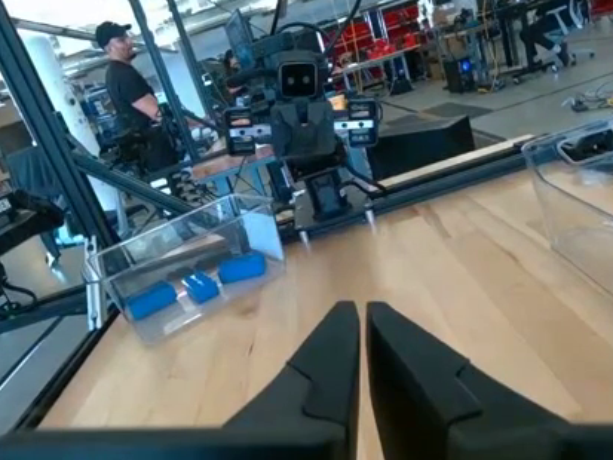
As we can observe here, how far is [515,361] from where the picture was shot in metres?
0.351

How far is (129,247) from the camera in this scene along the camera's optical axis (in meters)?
0.708

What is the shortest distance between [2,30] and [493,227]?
70.8 cm

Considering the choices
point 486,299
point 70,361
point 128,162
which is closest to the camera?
point 486,299

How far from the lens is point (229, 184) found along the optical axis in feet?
6.732

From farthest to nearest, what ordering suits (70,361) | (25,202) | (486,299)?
(25,202) → (70,361) → (486,299)

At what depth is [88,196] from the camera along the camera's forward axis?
0.745 meters

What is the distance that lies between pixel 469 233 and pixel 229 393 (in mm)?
344

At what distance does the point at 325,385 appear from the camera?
0.066 metres

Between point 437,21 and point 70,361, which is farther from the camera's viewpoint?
point 437,21

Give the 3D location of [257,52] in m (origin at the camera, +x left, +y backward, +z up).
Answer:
(0.062, -0.623, 0.228)

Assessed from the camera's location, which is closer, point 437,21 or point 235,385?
point 235,385

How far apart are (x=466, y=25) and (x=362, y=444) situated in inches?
221.11

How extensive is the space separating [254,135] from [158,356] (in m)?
0.282

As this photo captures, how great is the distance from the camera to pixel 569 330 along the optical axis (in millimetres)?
363

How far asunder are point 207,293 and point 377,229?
26.0cm

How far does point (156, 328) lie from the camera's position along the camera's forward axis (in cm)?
61.6

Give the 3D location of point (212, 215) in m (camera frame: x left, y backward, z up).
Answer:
(0.145, -0.755, 0.021)

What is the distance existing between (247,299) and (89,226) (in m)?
0.309

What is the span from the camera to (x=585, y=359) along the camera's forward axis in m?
0.329

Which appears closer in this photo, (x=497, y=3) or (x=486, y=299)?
(x=486, y=299)

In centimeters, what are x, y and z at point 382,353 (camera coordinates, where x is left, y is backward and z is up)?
(-1.4, -8.9, -2.3)

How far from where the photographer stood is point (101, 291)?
683 millimetres
